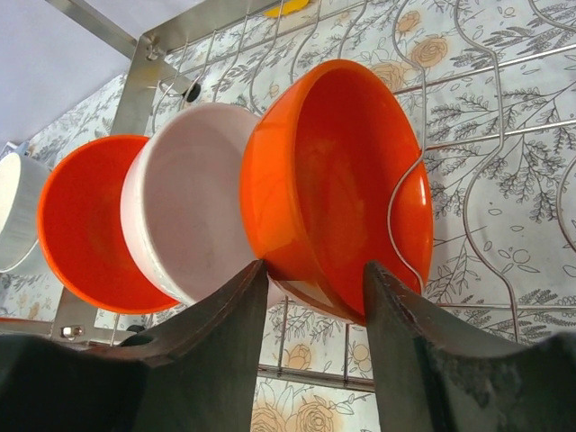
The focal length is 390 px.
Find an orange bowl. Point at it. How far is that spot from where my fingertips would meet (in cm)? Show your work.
Where the fingertips would meet: pixel (313, 268), depth ≈ 14.9 cm
Orange bowl: pixel (83, 243), depth ≈ 22.7 cm
Forward = object depth − fingertip depth = 22.7 − 14.9 = 7.8 cm
Right of the fingertips ≈ -13.6 cm
Down from the fingertips ≈ -0.5 cm
Straight-line distance = √(forward² + right² + down²) = √(7.8² + (-13.6)² + (-0.5)²) = 15.7 cm
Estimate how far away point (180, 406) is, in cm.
6.1
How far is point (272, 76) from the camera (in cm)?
36.7
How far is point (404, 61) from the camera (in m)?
0.291
